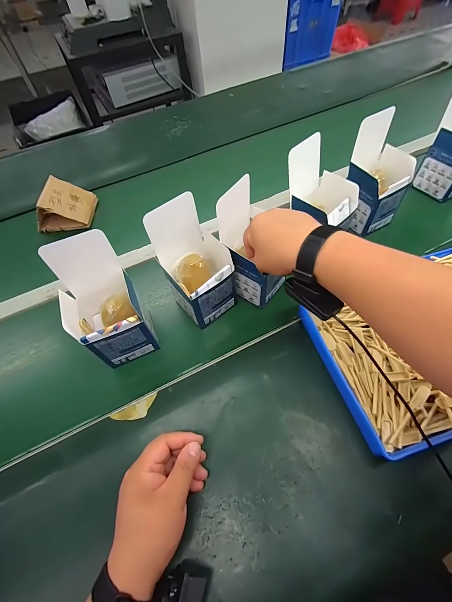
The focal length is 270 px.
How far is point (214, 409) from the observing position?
0.38 metres

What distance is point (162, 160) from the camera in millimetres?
749

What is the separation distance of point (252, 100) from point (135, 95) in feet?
4.38

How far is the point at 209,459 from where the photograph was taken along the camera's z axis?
1.164 ft

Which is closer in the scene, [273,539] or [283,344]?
[273,539]

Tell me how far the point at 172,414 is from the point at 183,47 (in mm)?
2274

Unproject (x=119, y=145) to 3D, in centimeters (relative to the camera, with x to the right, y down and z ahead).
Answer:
(-30.7, -44.9, 78.4)

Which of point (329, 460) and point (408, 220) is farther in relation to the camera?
point (408, 220)

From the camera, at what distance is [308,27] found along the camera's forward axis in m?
1.86

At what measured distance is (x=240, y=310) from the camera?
1.596 feet

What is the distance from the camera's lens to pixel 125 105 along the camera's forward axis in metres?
1.81

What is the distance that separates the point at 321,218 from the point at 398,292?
213mm

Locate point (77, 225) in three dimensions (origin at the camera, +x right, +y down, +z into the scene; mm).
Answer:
(-333, -171, 610)

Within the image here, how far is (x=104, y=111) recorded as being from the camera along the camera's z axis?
6.264 ft

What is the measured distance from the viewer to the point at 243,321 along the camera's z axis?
0.49 meters

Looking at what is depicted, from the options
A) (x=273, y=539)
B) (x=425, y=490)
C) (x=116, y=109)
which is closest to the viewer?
(x=273, y=539)

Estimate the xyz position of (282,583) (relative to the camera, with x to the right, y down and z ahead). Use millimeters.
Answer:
(59, 295, 283)

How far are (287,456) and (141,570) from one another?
190mm

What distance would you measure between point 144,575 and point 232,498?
11.9 cm

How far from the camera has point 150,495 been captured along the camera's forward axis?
268 mm

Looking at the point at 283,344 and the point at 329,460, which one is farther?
the point at 283,344

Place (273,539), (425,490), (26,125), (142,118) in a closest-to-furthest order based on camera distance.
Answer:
1. (273,539)
2. (425,490)
3. (142,118)
4. (26,125)

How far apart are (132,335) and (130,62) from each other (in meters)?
1.99
